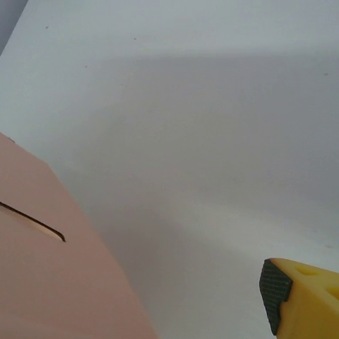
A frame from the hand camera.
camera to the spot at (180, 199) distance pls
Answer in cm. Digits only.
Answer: 23.4
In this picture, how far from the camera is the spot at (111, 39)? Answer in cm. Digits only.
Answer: 36.6
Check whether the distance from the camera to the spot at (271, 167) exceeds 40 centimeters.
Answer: No.
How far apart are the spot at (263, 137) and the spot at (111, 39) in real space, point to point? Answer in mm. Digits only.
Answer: 260
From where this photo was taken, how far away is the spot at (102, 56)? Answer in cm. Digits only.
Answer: 36.3
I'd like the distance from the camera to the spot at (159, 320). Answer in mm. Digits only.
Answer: 207
